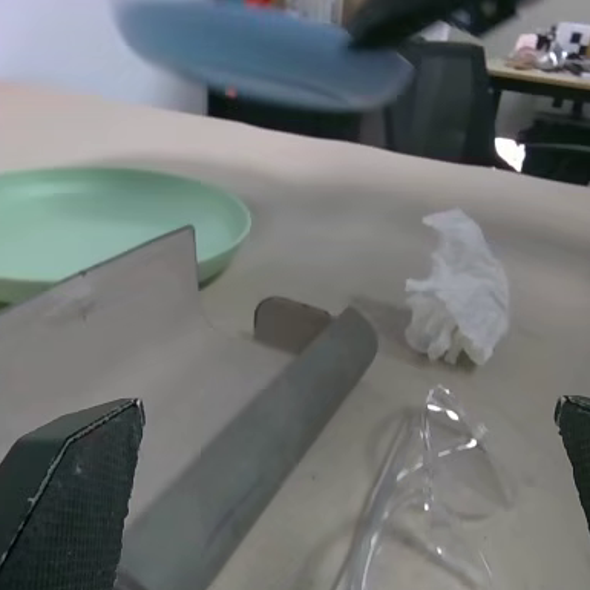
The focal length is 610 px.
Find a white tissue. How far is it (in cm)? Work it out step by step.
Location: (460, 304)
Edge pixels: (457, 210), (457, 359)
Apparent size = 359 - 210 = 149 px
Real size ≈ 6.9 cm
Depth = focal length × real size / apparent size = 610 × 6.9 / 149 = 28.2 cm
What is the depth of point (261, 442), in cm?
17.8
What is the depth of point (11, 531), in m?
0.061
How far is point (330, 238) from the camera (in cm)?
39.8
